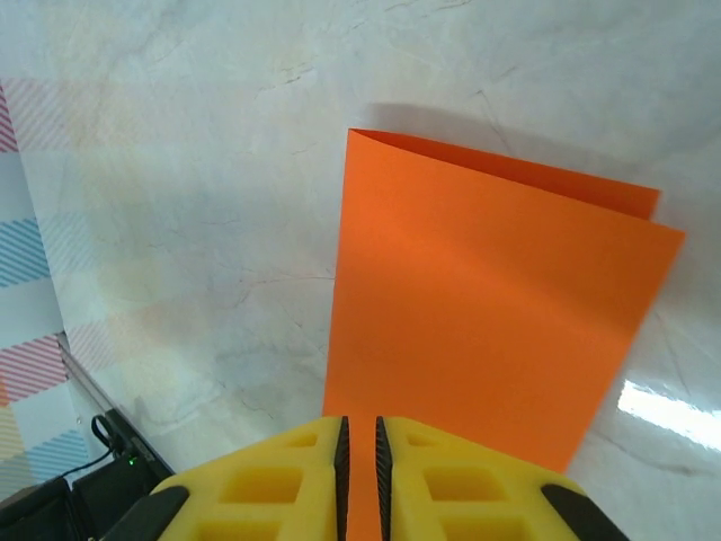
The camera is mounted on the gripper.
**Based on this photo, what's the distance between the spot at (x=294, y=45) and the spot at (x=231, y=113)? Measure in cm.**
Approximately 5.4 centimetres.

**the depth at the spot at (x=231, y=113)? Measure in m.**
Approximately 0.206 metres.

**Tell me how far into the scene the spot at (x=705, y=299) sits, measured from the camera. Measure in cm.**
Approximately 9.9 centimetres.

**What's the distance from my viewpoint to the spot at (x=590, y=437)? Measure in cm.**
Approximately 12.6 centimetres.

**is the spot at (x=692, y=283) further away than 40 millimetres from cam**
Yep.

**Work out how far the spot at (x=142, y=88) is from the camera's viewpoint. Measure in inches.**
Approximately 10.3 inches.

